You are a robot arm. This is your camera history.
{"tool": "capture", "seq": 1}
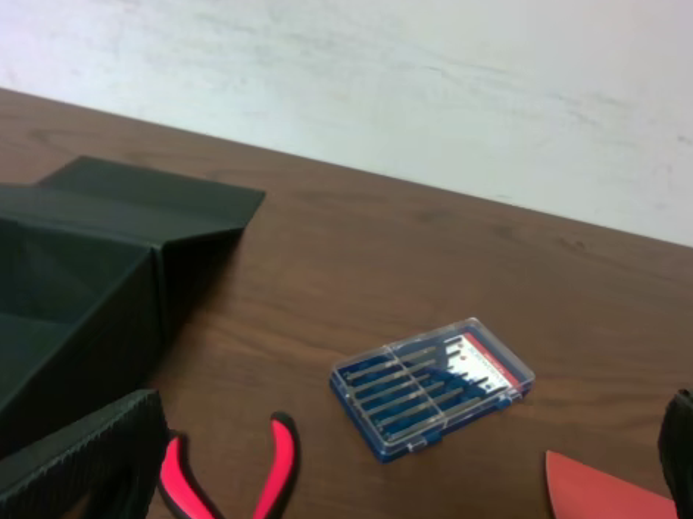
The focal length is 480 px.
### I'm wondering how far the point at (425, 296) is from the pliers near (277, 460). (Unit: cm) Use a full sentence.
The real-world distance between the pliers near (277, 460) and the point at (425, 296) is approximately 19.7 cm.

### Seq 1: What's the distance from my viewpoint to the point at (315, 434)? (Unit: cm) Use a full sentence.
The camera sees the point at (315, 434) at a depth of 28.4 cm.

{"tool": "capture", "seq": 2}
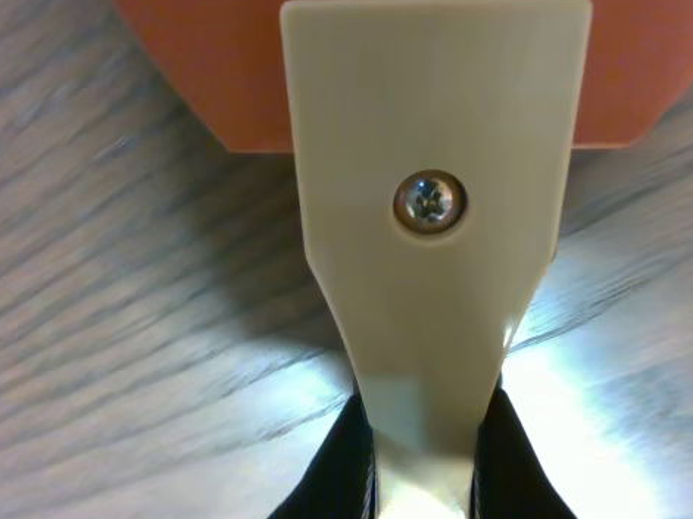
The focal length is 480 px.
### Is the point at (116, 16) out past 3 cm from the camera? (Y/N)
Y

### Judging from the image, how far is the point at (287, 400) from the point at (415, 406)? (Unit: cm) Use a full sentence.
Between the point at (287, 400) and the point at (415, 406), the distance is 4.0 cm.

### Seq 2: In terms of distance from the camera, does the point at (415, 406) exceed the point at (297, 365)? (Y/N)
N

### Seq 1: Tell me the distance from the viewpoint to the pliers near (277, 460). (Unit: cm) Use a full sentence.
Relative to the camera, the pliers near (277, 460) sit at a depth of 26.6 cm.

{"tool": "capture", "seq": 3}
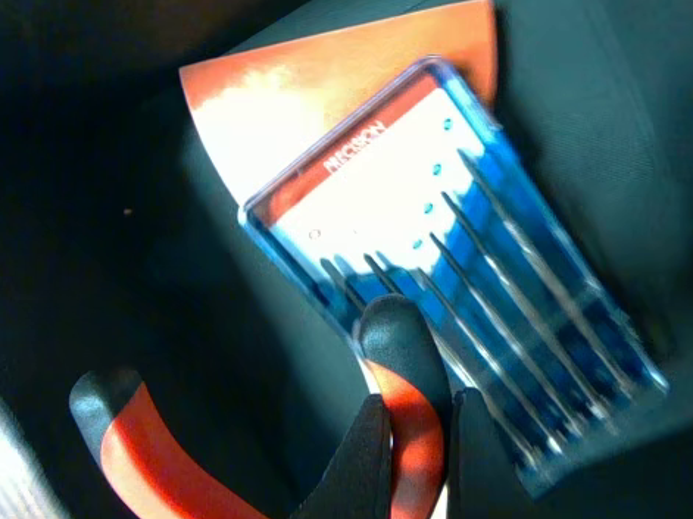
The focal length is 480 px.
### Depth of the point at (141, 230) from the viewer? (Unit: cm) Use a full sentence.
The range from the camera to the point at (141, 230) is 18.3 cm.

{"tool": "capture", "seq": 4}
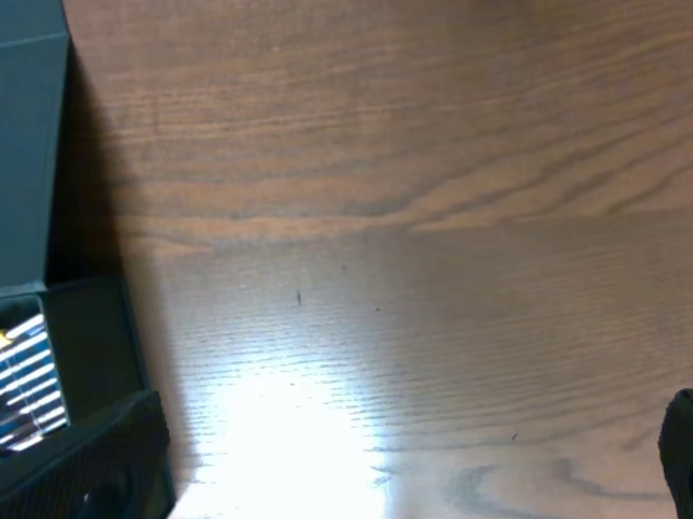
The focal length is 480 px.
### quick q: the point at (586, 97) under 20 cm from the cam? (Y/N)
N

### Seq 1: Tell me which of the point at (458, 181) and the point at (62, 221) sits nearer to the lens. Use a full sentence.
Depth-wise, of the point at (458, 181) and the point at (62, 221), the nearer is the point at (62, 221).

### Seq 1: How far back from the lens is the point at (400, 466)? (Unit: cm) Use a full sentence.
The point at (400, 466) sits 27.3 cm from the camera.

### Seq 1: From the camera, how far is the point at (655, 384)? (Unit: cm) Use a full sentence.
Relative to the camera, the point at (655, 384) sits at a depth of 35.4 cm.

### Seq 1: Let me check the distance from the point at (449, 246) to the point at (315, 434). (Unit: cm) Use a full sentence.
The Euclidean distance from the point at (449, 246) to the point at (315, 434) measures 26.6 cm.

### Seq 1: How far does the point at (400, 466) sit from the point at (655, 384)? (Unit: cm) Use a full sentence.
Taking depth into account, the point at (655, 384) and the point at (400, 466) are 22.8 cm apart.

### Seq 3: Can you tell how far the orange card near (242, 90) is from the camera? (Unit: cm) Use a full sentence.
Relative to the camera, the orange card near (242, 90) sits at a depth of 15.3 cm.

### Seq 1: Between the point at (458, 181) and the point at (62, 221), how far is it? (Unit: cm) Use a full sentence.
The straight-line distance between the point at (62, 221) and the point at (458, 181) is 42.8 cm.

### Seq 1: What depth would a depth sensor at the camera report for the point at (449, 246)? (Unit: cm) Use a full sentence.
The point at (449, 246) sits 48.8 cm from the camera.

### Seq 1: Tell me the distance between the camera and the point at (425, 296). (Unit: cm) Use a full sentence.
The point at (425, 296) lies at roughly 41.1 cm from the camera.

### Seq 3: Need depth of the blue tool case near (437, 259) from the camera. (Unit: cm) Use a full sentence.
The blue tool case near (437, 259) lies at roughly 15.0 cm from the camera.

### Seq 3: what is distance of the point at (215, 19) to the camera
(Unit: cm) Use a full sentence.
The distance from the camera to the point at (215, 19) comes out to 13.9 cm.

